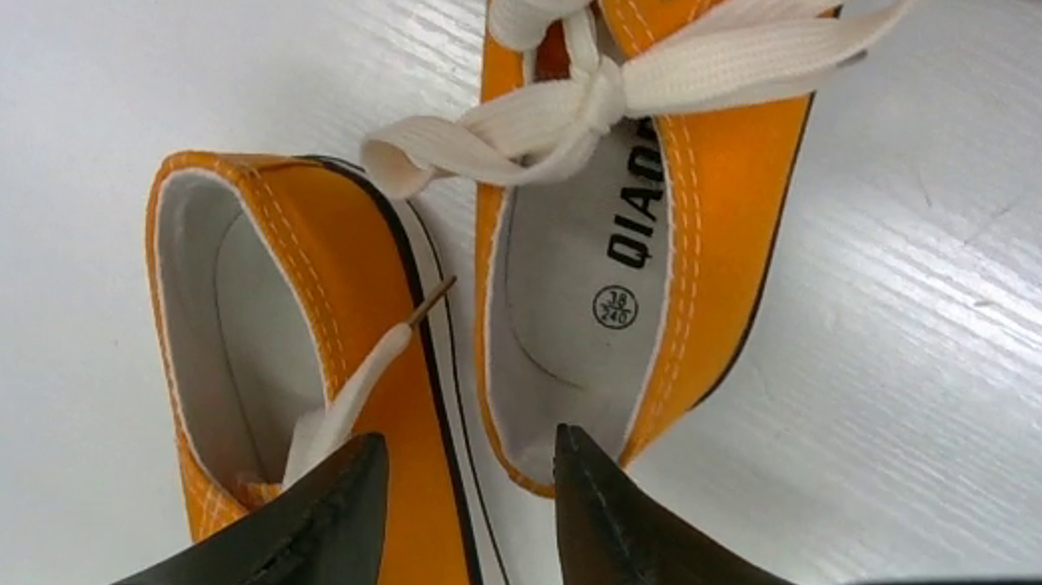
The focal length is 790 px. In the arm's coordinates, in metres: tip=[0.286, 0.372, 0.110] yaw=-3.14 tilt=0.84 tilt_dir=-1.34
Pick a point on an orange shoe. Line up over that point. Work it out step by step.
Orange shoe: pixel (296, 284)
Where the gripper would land: (548, 395)
Gap right in the picture ≈ -0.045 m
Gap up in the picture ≈ 0.032 m
Picture right, in the arm's axes = (cos(yaw), sin(yaw)) = (cos(-3.14), sin(-3.14)) = (-1.000, -0.002)
Picture up, in the arm's axes = (-sin(yaw), cos(yaw)) = (0.002, -1.000)
Move = gap right × picture right + gap up × picture up = -0.045 × (-1.000, -0.002) + 0.032 × (0.002, -1.000) = (0.045, -0.032) m
Target = tip + move = (0.286, 0.372) + (0.045, -0.032) = (0.331, 0.340) m
Distance to move = √(0.045² + (-0.032)²) = 0.055 m
Lined up to begin with (within 0.02 m)? 0.055 ≥ 0.02, so no
